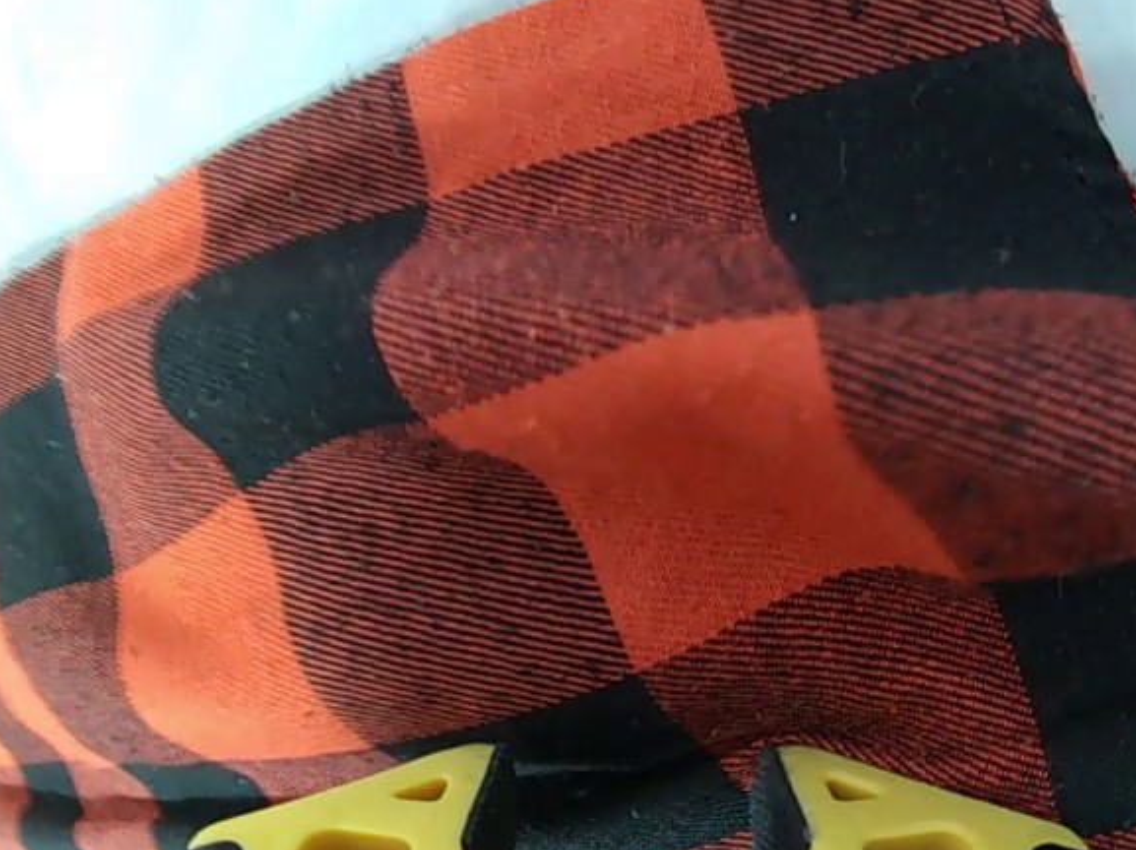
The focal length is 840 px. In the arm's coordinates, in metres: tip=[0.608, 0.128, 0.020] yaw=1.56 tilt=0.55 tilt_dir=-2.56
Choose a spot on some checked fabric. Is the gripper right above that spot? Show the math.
Checked fabric: pixel (690, 372)
Where the gripper would land: (663, 761)
Offset right in the image: about 0.005 m
Offset up in the image: about 0.048 m
Image right, in the arm's axes = (cos(yaw), sin(yaw)) = (cos(1.56), sin(1.56)) = (0.011, 1.000)
Image up, in the arm's axes = (-sin(yaw), cos(yaw)) = (-1.000, 0.011)
Move = offset right * image right + offset up * image up = 0.005 * (0.011, 1.000) + 0.048 * (-1.000, 0.011) = (-0.048, 0.006) m
Goal = tip + move = (0.608, 0.128) + (-0.048, 0.006) = (0.560, 0.134) m
Distance to move = sqrt((-0.048)^2 + 0.006^2) = 0.048 m
Lined up (within 0.02 m)? 0.048 >= 0.02, so no
